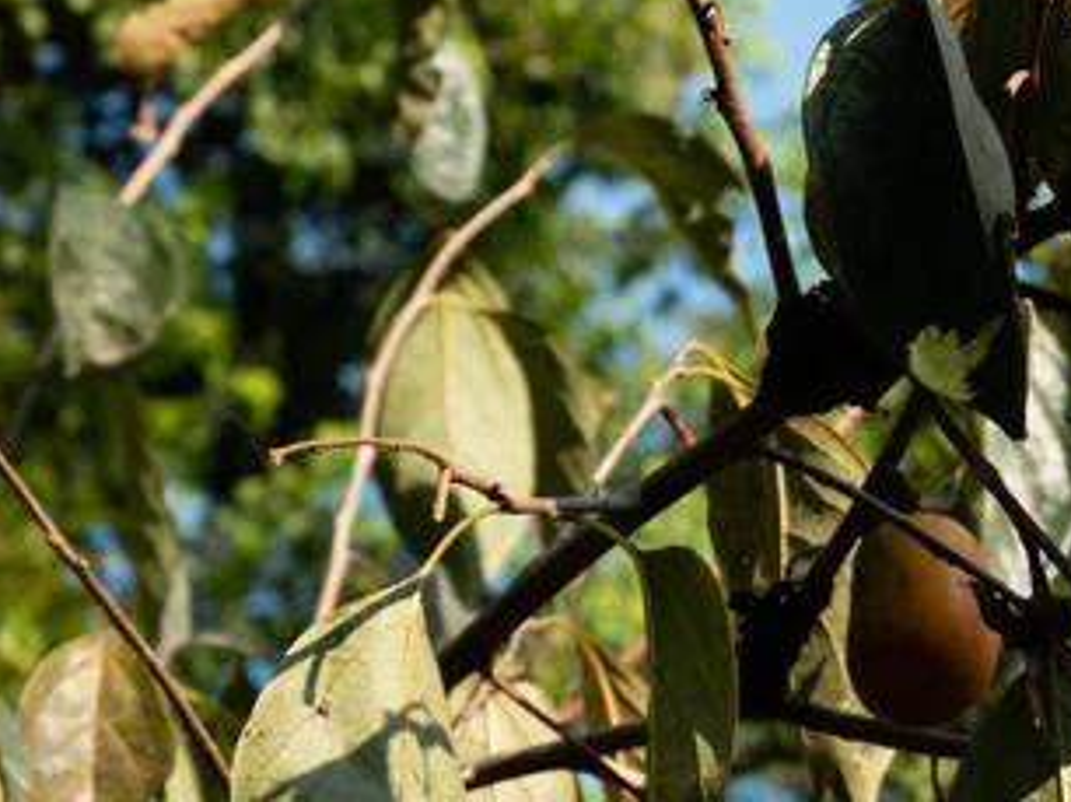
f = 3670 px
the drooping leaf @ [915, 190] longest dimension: 8.9 cm
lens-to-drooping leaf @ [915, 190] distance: 73.1 cm
